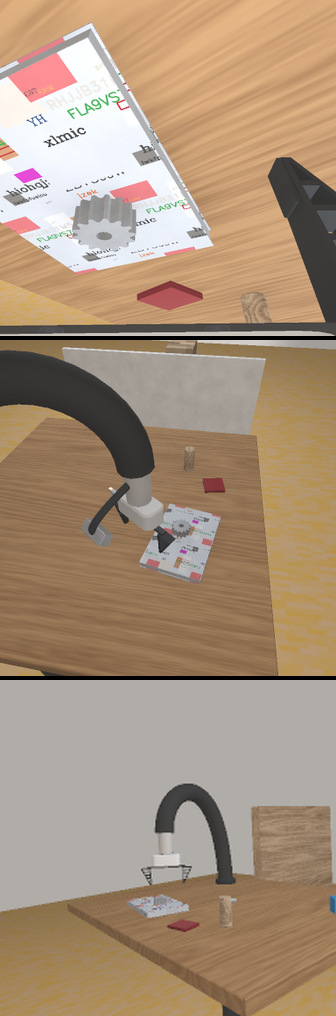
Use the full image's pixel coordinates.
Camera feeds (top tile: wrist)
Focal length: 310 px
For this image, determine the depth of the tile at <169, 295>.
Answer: 0.370m
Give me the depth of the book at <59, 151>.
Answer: 0.170m
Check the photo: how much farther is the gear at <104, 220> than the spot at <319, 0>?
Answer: 0.055m
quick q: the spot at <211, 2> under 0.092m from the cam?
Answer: no
